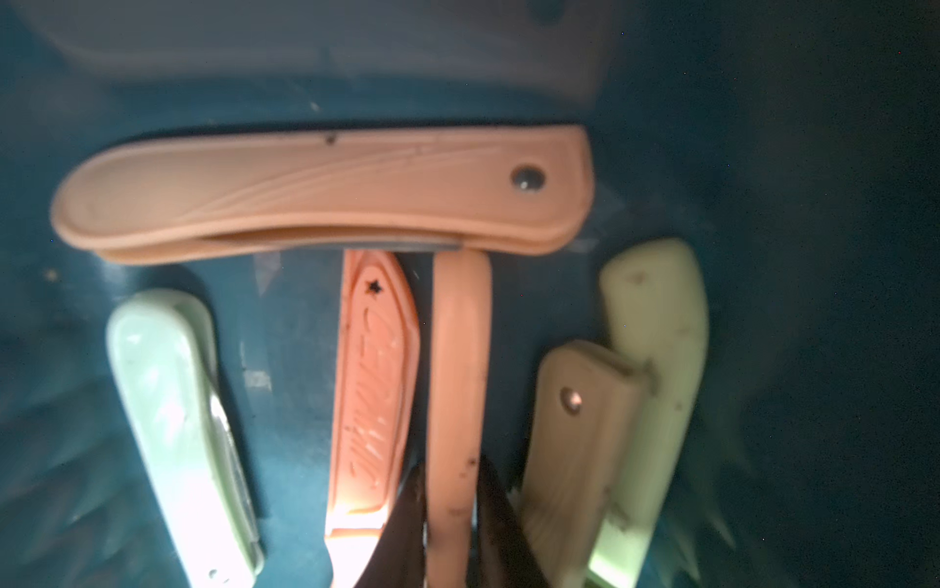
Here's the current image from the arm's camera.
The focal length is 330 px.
fingertips to the salmon-pink blade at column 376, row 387 = 1.5 inches.
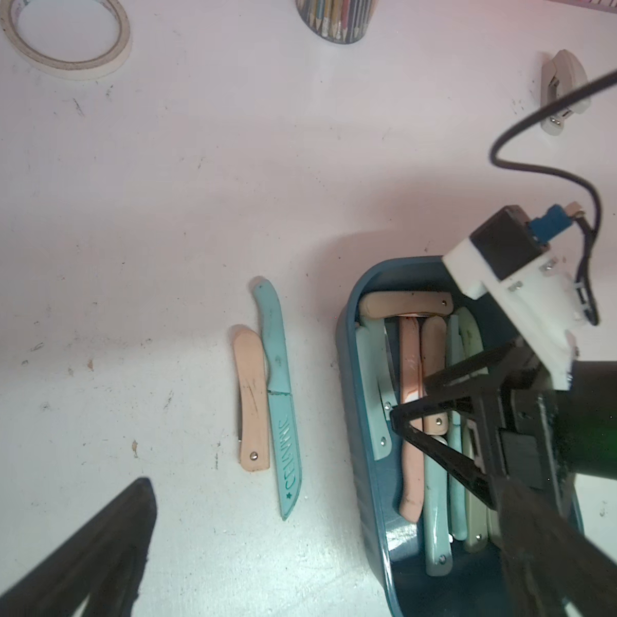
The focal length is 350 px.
fingertips to the teal unfolded knife at column 277, row 395 = 6.8 inches.
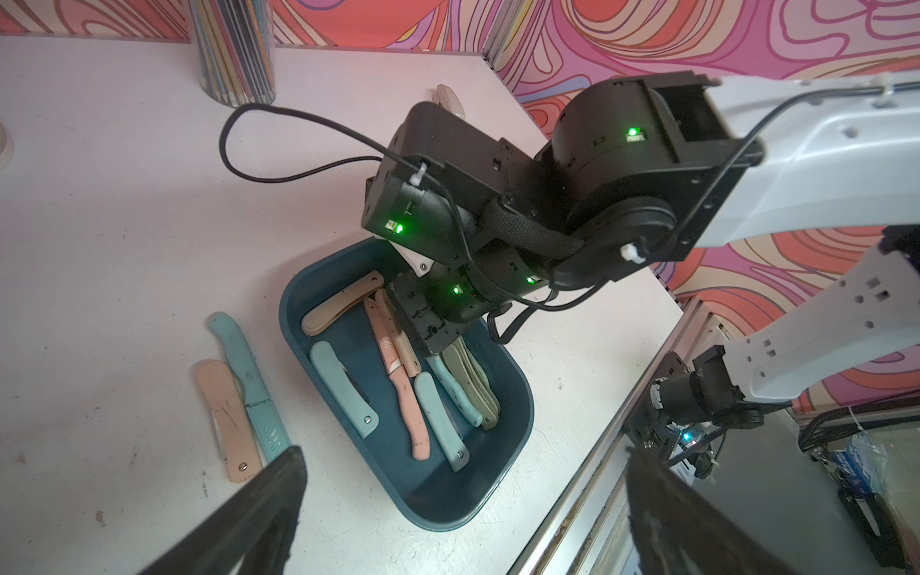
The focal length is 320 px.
fingertips to the teal knife at column 249, row 377 = 10.1 inches.
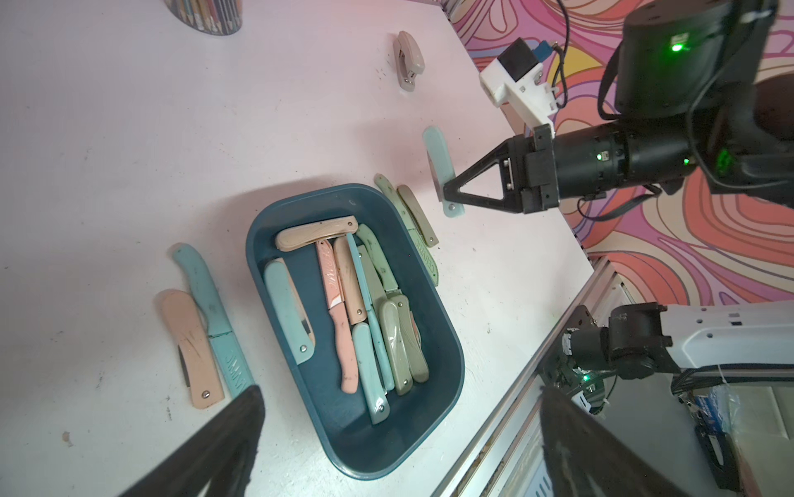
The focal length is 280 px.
fingertips to the pale teal fruit knife = 9.7 inches.
